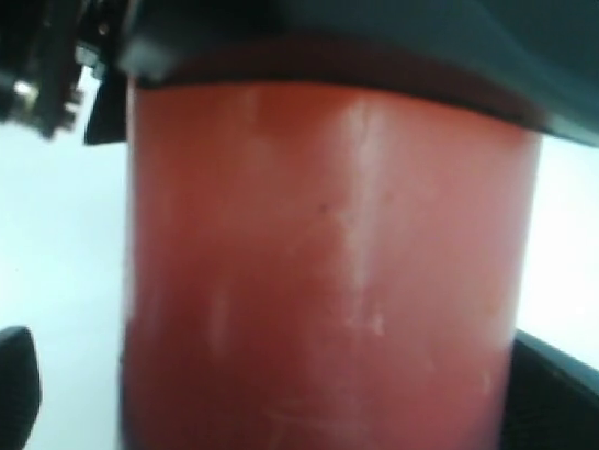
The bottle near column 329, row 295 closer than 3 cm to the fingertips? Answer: no
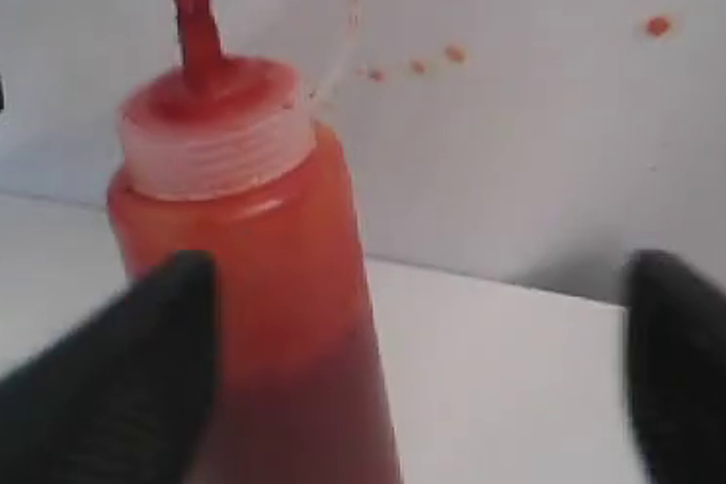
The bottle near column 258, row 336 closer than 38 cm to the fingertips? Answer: yes
